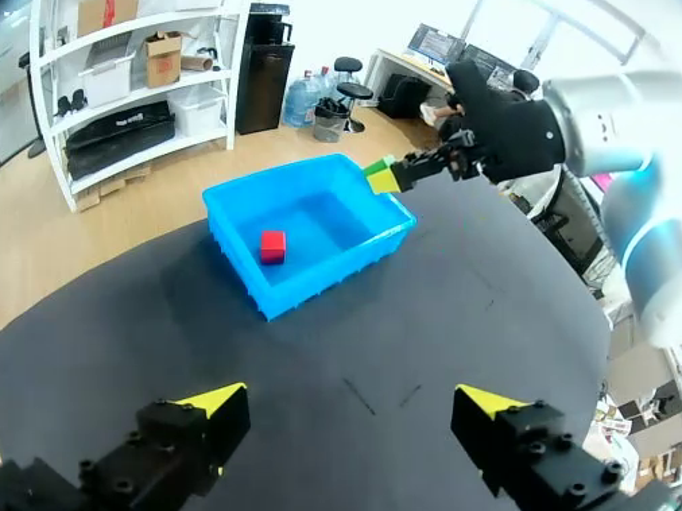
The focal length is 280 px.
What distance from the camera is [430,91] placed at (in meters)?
2.534

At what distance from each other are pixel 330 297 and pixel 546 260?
1.819 ft

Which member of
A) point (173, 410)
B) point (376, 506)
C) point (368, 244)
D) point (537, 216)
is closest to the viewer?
point (173, 410)

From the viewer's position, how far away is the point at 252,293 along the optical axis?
295mm

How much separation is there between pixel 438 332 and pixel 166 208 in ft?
4.709

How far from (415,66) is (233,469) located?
269.4 cm

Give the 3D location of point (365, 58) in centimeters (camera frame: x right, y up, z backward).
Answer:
(20.8, 181.8, -214.1)

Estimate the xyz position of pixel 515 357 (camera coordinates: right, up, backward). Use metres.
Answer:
(0.268, -0.151, -0.354)

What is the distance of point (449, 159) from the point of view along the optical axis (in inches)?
8.45

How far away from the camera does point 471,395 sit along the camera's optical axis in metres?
0.087

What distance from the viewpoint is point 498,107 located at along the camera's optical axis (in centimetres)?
17.8

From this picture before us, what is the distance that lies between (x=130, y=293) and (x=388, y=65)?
2.910 meters

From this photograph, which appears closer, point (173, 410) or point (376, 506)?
point (173, 410)

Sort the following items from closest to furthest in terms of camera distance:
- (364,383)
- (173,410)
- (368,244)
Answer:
(173,410)
(364,383)
(368,244)

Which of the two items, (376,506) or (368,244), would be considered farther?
(368,244)

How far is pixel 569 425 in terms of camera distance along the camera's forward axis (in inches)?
11.40

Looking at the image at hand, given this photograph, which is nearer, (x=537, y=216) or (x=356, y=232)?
(x=356, y=232)

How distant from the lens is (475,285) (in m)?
0.428

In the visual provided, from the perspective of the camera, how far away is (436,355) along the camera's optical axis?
0.327m

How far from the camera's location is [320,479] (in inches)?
8.11

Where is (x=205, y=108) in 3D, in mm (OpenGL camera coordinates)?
(-791, 882, -1373)

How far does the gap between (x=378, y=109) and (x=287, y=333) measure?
9.805 feet

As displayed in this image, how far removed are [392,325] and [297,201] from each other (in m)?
0.232
